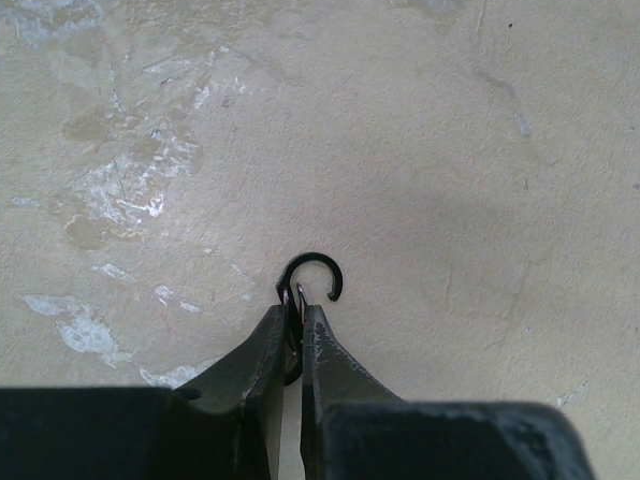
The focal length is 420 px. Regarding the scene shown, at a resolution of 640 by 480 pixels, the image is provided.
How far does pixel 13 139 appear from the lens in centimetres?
14.5

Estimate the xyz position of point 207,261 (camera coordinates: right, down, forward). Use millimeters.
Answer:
(-41, 8, 151)

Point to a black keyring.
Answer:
(315, 274)

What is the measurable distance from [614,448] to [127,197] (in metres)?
0.212

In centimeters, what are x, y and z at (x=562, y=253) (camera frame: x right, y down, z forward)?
(9.5, 0.5, 16.2)

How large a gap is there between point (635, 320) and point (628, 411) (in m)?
0.037

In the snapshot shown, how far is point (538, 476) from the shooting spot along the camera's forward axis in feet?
0.094

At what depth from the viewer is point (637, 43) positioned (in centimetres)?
16.4

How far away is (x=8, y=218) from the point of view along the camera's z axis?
145mm

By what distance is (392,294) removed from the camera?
157mm

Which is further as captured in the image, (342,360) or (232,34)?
(232,34)

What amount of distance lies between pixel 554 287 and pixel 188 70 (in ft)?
0.527

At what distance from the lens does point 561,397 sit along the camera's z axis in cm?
16.3

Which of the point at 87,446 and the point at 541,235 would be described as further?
the point at 541,235

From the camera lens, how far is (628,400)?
0.541 feet

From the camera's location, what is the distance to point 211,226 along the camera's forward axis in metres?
0.151

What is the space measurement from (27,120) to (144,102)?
4.1 centimetres

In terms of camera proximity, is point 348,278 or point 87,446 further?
point 348,278
